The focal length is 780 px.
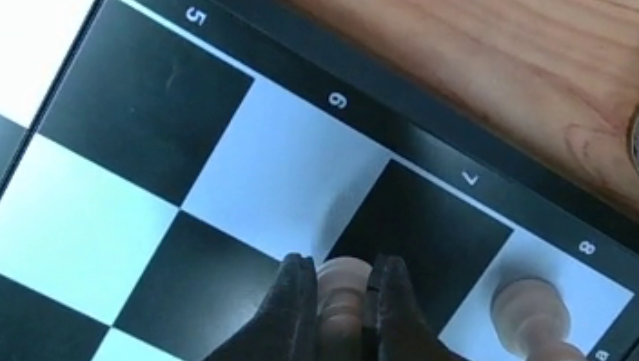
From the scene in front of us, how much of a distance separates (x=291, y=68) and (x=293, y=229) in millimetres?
34

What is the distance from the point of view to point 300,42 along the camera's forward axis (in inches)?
6.00

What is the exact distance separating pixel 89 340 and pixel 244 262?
3.8cm

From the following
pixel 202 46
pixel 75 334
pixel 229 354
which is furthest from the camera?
pixel 75 334

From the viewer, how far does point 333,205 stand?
0.16 meters

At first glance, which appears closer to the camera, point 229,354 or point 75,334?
point 229,354

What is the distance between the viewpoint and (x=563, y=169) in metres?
0.18

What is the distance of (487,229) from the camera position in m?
0.16

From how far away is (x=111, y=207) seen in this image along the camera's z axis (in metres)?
0.16

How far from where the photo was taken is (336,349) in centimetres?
9.7

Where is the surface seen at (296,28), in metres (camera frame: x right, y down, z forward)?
(-0.004, -0.030, 0.152)

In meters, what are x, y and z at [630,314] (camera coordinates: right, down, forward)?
(0.071, 0.030, 0.171)

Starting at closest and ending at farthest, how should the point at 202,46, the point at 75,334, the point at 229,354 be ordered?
1. the point at 229,354
2. the point at 202,46
3. the point at 75,334

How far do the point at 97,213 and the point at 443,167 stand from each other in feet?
0.23

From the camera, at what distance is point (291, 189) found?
0.529ft

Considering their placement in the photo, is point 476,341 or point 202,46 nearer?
point 202,46

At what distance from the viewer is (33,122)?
0.514ft

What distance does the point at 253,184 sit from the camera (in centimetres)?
16.1

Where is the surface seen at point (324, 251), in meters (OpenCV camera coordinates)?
(0.001, 0.015, 0.166)

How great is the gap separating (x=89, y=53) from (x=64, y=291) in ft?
0.17

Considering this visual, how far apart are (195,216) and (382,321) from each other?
6.8 cm

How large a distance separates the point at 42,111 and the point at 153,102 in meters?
0.02
